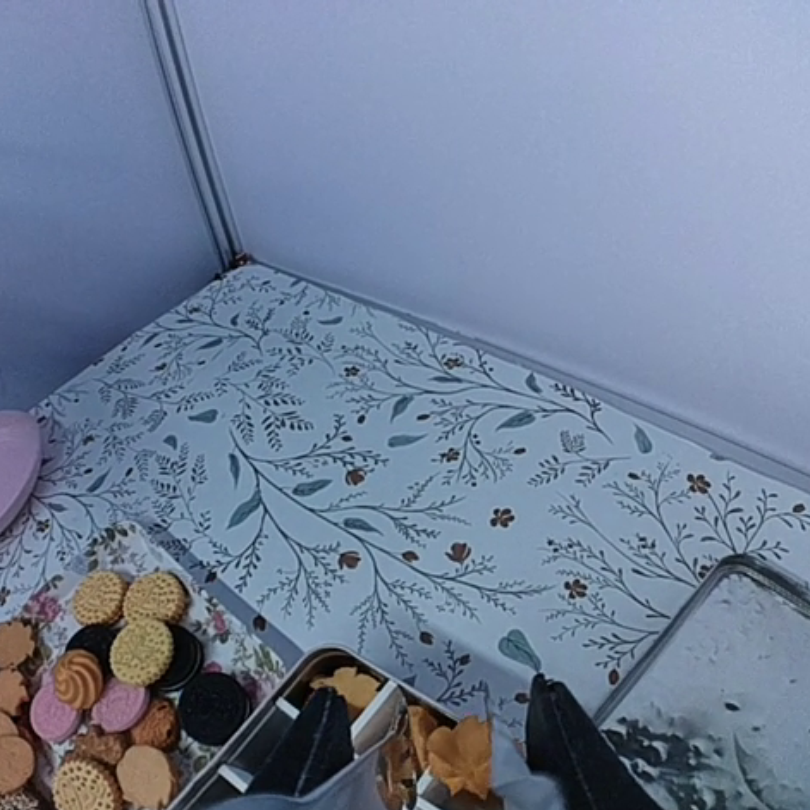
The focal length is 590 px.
- If you want to line up with the metal lid near column 774, row 688, is it a left or a right move?
- right
- After going 7 cm forward, am I still short of the metal lid near column 774, row 688?
- yes
